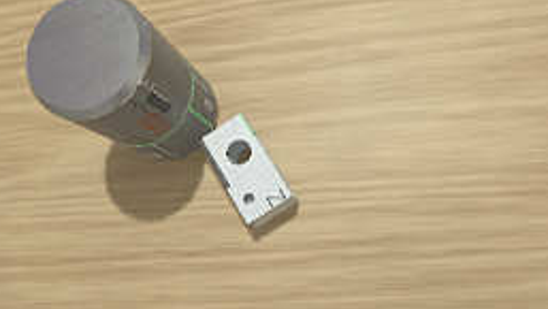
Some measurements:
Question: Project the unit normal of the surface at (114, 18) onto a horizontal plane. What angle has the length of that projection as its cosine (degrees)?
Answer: 90

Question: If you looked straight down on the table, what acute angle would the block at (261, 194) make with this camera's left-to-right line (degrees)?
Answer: 59

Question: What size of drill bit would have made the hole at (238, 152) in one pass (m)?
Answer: 0.018

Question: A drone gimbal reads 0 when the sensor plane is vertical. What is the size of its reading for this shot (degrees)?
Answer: 71

